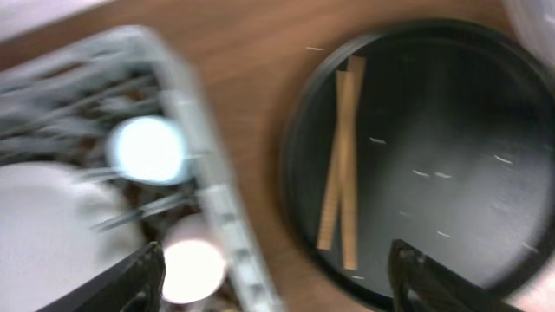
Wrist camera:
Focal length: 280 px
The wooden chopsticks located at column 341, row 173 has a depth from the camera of thirty-five centimetres.
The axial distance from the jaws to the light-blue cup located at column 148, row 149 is sixteen centimetres.
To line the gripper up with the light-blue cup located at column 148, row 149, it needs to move eleven centimetres to the left.
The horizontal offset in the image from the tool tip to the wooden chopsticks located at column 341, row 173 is eight centimetres to the right.
